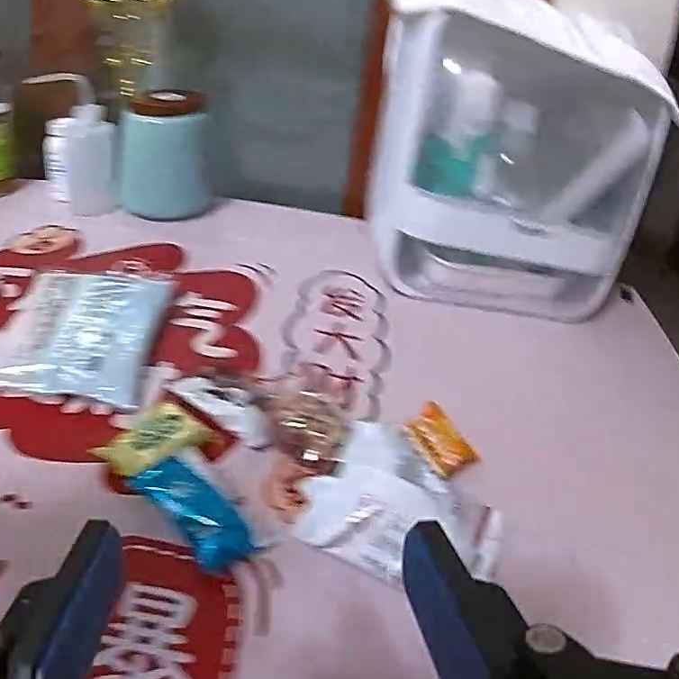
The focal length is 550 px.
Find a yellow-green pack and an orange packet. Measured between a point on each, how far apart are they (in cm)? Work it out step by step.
Yellow-green pack: pixel (157, 438), depth ≈ 34.6 cm
Orange packet: pixel (439, 442), depth ≈ 35.4 cm
Difference across the image ≈ 18.5 cm
Depth difference = 35.4 - 34.6 = 0.8 cm
Straight-line distance = sqrt(difference across the image^2 + depth difference^2) = sqrt(18.5^2 + 0.8^2) = 18.5 cm
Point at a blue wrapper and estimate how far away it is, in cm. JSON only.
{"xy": [202, 510], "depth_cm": 30.6}
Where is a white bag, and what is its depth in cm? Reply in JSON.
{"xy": [384, 514], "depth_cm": 27.8}
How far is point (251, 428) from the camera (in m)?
0.366
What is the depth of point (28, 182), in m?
0.678
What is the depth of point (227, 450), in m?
0.364
